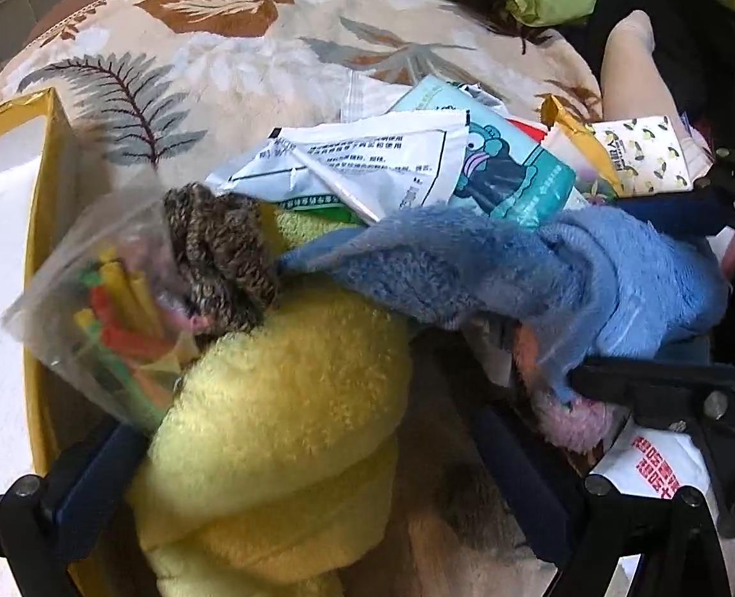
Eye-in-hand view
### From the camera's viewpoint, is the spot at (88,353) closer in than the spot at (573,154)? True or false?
True

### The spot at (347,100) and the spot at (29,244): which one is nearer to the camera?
The spot at (29,244) is nearer the lens.

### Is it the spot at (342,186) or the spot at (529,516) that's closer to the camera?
Should be the spot at (529,516).

